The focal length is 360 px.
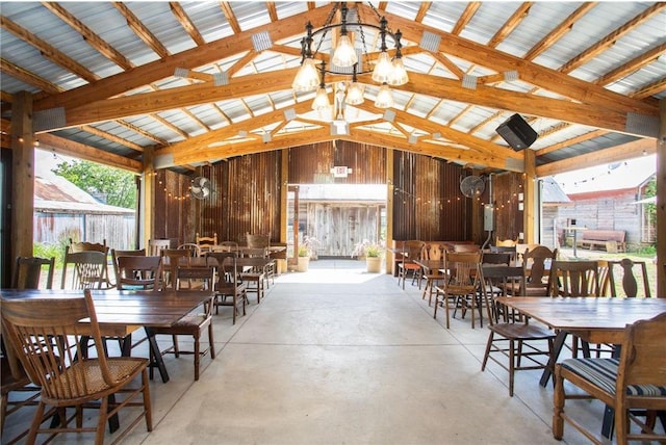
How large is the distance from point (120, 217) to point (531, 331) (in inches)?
467

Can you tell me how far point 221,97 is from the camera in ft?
16.2

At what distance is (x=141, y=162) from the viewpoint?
755cm

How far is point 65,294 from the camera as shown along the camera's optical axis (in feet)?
9.72

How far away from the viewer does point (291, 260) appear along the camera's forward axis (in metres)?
10.3

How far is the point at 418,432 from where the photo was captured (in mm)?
2363

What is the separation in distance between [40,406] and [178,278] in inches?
72.6

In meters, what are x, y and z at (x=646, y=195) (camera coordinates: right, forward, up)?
(10.80, 12.27, 0.91)

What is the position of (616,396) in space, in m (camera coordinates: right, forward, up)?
(1.47, 1.85, -0.90)

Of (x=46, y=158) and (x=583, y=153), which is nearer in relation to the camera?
(x=583, y=153)

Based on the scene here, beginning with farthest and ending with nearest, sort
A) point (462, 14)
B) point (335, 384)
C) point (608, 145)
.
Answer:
point (608, 145), point (462, 14), point (335, 384)

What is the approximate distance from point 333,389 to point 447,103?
566 centimetres

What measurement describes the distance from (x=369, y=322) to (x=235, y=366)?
2.09 m

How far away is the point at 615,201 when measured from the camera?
1348 cm

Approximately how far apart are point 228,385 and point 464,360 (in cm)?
229

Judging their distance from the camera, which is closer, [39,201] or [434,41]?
[434,41]

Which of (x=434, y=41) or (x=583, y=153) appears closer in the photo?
(x=434, y=41)

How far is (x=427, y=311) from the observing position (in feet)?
18.3

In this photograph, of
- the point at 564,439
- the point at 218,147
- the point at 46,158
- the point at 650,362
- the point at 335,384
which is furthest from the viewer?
the point at 46,158

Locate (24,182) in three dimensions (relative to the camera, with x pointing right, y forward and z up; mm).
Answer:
(-3751, 4336, 487)

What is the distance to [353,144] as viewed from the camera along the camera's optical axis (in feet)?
33.3

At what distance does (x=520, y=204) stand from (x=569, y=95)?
3.70m

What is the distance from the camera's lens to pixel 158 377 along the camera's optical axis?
3189mm
